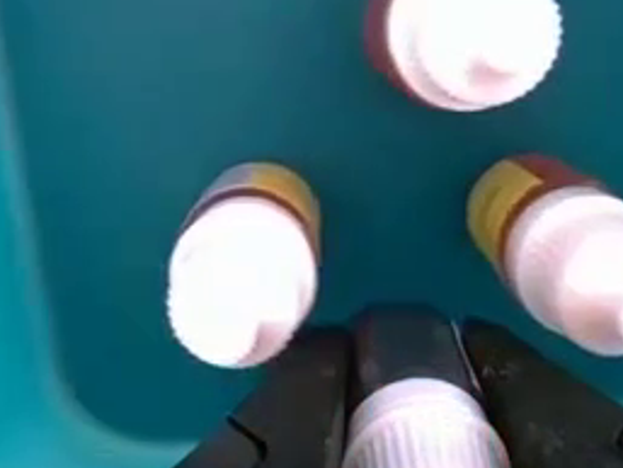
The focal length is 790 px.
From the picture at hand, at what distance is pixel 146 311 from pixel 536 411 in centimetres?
7.0

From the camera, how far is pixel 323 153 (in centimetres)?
12.2

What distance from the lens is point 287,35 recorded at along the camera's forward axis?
11.7 centimetres

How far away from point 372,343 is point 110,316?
51 millimetres

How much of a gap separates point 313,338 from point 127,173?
1.66 inches

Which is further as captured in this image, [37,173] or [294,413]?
[37,173]

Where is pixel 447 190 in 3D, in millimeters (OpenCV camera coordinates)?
(21, -7, 123)

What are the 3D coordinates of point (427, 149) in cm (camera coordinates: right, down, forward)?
(1.8, -1.3, 12.1)

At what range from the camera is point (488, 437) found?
0.259ft

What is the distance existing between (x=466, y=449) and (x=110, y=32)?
78 millimetres

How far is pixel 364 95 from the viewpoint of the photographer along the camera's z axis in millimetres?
118

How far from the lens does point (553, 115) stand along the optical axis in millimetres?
121

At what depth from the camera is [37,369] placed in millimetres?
125

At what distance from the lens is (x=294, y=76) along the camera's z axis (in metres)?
0.12

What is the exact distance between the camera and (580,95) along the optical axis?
120 millimetres

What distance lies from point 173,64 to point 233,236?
36 millimetres

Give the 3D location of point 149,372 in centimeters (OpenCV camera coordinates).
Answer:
(-2.7, 2.3, 13.1)

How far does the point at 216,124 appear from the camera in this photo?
0.396 feet
